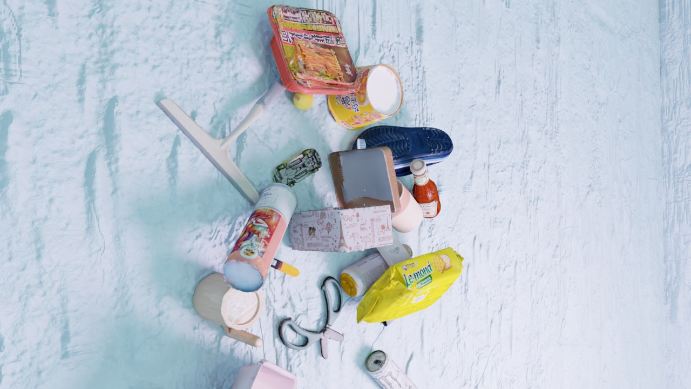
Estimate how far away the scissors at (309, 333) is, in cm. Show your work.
Opposite edges: (282, 342), (340, 286)
Actual size parallel to the image plane: about 16.5 cm
Apparent size = sqrt((340 - 282)^2 + (342 - 286)^2) = 81 px
Focal length: about 500 px
Depth = focal length * actual size / apparent size = 500 * 16.5 / 81 = 101.9 cm
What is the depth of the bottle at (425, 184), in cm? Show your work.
Opposite edges: (410, 162), (436, 215)
Actual size parallel to the image plane: about 13.3 cm
Apparent size = sqrt((436 - 410)^2 + (215 - 162)^2) = 59 px
Depth = focal length * actual size / apparent size = 500 * 13.3 / 59 = 112.7 cm
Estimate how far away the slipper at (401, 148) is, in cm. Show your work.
Opposite edges: (351, 147), (451, 152)
Actual size parallel to the image plane: about 22.5 cm
Apparent size = sqrt((451 - 351)^2 + (152 - 147)^2) = 100 px
Depth = focal length * actual size / apparent size = 500 * 22.5 / 100 = 112.5 cm
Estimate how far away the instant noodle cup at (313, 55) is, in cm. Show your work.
Opposite edges: (268, 9), (357, 89)
Actual size parallel to the image plane: about 23.0 cm
Apparent size = sqrt((357 - 268)^2 + (89 - 9)^2) = 120 px
Depth = focal length * actual size / apparent size = 500 * 23.0 / 120 = 95.8 cm
